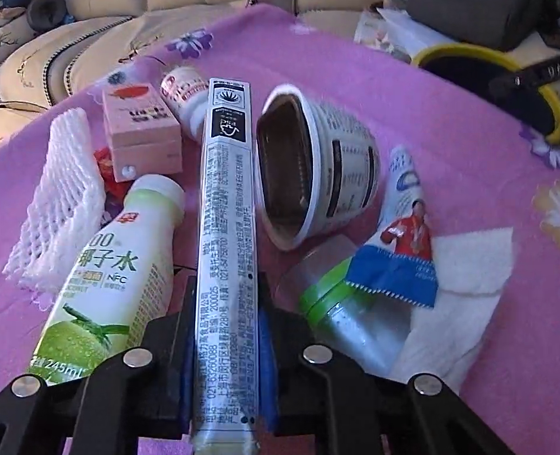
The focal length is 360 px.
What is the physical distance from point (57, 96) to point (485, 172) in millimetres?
1505

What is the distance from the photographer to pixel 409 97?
1.032ft

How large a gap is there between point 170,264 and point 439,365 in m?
0.15

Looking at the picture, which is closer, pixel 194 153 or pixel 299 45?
pixel 194 153

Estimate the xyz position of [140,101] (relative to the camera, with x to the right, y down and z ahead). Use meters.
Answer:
(-0.110, -0.102, 0.263)

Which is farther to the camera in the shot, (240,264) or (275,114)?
(275,114)

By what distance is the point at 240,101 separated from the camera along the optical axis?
5.57 inches

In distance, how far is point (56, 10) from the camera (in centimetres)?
146.4

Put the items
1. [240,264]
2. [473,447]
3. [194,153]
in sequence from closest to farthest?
[473,447] → [240,264] → [194,153]

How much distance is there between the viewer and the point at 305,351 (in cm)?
8.0

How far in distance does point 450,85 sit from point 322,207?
25.7 centimetres

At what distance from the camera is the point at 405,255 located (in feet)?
0.49

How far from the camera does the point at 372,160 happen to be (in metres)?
0.19

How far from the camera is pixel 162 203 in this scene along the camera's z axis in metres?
0.21

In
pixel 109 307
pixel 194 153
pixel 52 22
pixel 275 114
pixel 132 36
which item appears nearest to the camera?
pixel 109 307

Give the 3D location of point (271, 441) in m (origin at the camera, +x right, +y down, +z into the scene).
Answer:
(0.000, 0.108, 0.160)

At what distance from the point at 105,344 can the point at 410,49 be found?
760 mm

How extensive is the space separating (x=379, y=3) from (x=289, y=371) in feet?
3.87

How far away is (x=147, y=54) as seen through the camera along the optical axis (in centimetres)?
37.2

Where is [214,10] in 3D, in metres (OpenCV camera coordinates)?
(-0.217, -0.797, 1.145)

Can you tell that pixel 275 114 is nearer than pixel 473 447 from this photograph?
No

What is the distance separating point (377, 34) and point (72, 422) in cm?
100.5

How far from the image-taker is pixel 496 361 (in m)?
0.17
